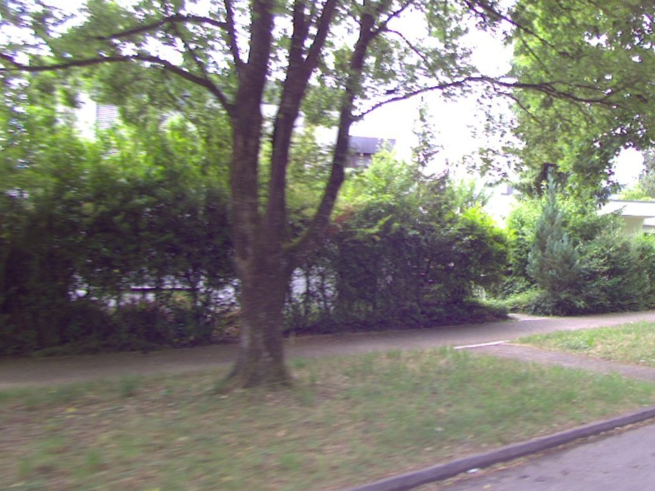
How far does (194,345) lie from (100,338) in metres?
1.41

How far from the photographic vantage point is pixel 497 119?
29.8ft

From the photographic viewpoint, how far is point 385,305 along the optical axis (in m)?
12.8

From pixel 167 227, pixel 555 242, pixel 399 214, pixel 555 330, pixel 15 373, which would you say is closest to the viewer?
pixel 15 373

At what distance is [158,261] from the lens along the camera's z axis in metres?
10.3

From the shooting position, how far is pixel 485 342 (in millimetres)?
10881

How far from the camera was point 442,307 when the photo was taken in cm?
1367

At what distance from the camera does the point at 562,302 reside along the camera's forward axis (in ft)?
52.4

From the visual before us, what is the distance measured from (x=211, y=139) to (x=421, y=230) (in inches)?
290

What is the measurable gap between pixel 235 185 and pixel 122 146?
435cm

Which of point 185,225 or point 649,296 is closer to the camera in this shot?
point 185,225

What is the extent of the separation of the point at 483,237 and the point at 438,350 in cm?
520

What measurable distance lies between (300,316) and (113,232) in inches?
139

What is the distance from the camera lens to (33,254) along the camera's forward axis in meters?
9.65

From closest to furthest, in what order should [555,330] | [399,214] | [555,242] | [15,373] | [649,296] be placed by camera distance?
[15,373]
[555,330]
[399,214]
[555,242]
[649,296]

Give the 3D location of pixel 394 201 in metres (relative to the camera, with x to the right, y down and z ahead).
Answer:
(1.36, -0.84, 12.68)

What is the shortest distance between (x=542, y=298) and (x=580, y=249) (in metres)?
2.28

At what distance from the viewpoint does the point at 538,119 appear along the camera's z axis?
354 inches

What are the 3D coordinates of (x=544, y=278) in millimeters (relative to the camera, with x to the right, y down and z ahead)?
(5597, 805, 16009)

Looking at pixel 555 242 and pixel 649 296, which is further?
pixel 649 296

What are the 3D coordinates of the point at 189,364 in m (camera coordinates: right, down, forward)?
(-1.78, 1.51, 8.76)

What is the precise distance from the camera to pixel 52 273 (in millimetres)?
9955

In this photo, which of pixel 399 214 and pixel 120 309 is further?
pixel 399 214
